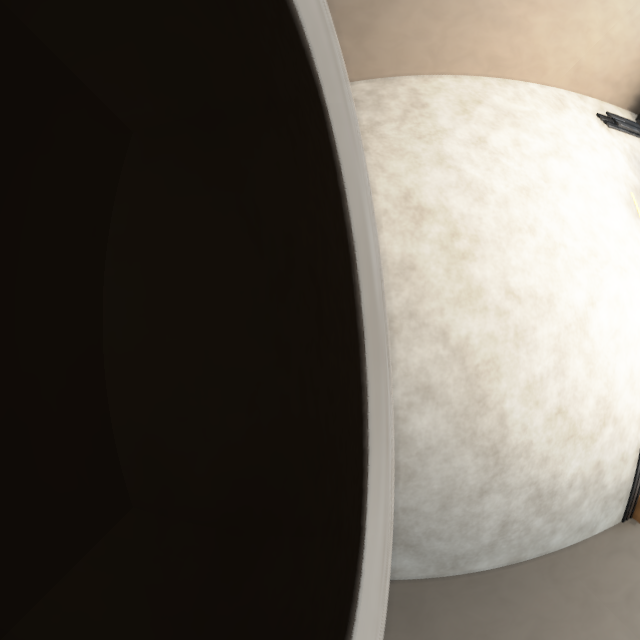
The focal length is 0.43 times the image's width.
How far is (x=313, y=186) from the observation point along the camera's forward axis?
2.248 ft

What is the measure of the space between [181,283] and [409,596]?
3328mm

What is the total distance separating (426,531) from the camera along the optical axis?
2.009 m

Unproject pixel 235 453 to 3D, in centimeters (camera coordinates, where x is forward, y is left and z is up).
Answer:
(24.4, 8.4, -13.2)

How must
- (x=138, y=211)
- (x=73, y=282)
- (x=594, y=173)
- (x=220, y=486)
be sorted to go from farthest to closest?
(x=594, y=173) → (x=220, y=486) → (x=138, y=211) → (x=73, y=282)

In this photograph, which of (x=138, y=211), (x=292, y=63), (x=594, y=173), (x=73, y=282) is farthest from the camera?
(x=594, y=173)

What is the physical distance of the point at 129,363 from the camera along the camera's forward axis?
0.143 m

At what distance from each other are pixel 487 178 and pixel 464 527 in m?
3.512

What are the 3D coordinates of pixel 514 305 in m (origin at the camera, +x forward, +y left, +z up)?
(2.066, -1.751, 0.131)

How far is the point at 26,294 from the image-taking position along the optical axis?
7.7 cm

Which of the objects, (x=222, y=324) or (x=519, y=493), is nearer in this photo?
(x=222, y=324)

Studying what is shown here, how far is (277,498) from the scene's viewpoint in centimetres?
31.3

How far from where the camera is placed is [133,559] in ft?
0.325

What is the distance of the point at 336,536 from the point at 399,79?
4.393 meters

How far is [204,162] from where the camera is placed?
22.7 centimetres

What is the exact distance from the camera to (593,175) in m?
1.835

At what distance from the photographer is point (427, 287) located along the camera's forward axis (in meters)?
2.295

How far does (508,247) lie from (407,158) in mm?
1364

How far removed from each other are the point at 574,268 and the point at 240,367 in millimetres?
3136

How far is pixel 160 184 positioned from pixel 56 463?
19.9cm

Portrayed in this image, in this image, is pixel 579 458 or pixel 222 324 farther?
pixel 579 458

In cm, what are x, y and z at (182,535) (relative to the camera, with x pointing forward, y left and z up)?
(14.8, 10.5, -16.5)

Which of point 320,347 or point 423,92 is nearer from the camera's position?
point 320,347
